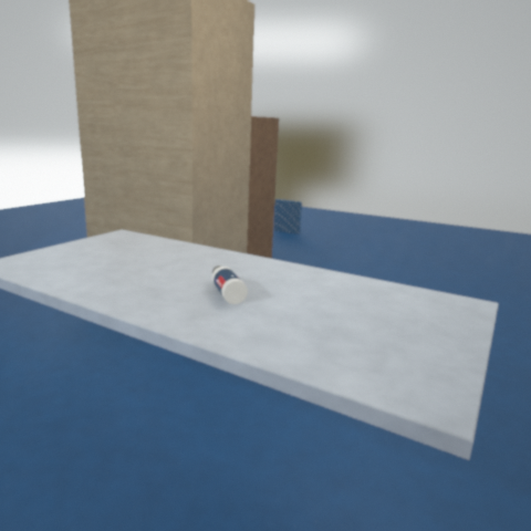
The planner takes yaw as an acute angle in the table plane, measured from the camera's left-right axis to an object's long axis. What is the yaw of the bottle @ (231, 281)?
~69 deg
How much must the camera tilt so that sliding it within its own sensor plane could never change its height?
~73 deg
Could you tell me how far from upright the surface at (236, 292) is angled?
~0 deg
